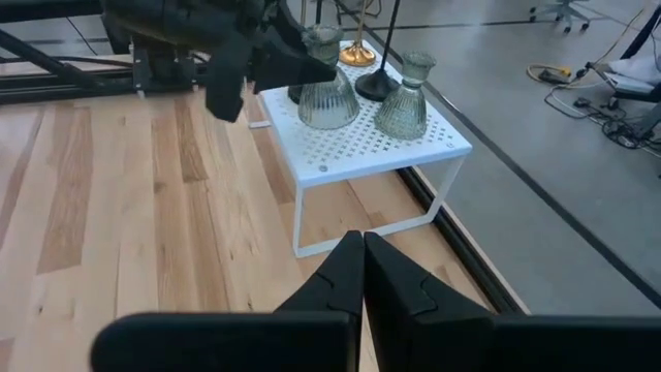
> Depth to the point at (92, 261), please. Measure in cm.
about 42.3 centimetres
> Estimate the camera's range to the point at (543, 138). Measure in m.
about 2.330 metres
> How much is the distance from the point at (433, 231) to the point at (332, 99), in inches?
about 11.0 inches
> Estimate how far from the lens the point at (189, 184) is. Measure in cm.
about 53.2 centimetres
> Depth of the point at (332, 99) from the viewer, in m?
about 0.357 metres
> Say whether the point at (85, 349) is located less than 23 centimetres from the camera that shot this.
nope
